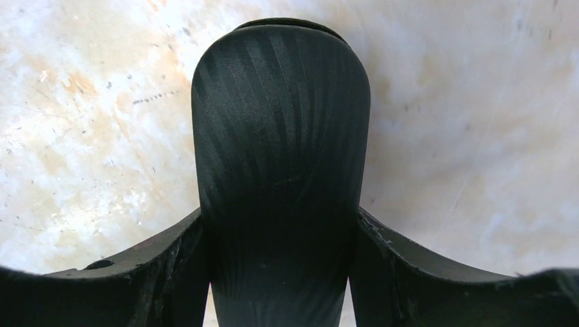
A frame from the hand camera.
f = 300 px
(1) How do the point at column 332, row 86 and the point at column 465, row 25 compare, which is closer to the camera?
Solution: the point at column 332, row 86
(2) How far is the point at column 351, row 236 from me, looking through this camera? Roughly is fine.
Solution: 5in
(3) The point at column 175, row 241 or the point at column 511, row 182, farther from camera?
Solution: the point at column 511, row 182
